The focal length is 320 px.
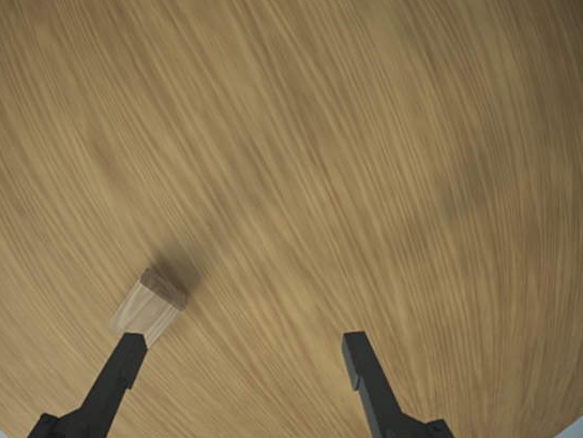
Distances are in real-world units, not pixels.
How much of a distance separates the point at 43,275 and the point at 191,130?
127 mm

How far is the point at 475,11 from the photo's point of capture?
12.2 centimetres

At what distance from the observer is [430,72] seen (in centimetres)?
13.3

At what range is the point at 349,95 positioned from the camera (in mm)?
134

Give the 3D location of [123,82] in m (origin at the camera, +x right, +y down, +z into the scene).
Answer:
(-0.075, -0.062, 0.123)

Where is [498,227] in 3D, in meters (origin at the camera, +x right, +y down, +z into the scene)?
(0.122, 0.004, 0.163)

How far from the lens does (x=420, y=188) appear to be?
151 millimetres

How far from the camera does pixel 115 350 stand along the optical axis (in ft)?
0.397

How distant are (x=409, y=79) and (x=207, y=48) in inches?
3.61

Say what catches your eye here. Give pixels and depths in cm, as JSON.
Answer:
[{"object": "block", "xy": [149, 308], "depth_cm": 14.5}]

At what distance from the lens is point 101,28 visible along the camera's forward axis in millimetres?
112

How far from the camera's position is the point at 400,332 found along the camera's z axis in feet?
0.591

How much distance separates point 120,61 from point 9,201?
0.342ft

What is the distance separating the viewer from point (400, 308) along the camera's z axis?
0.174 m

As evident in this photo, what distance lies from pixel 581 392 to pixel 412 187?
0.428 meters
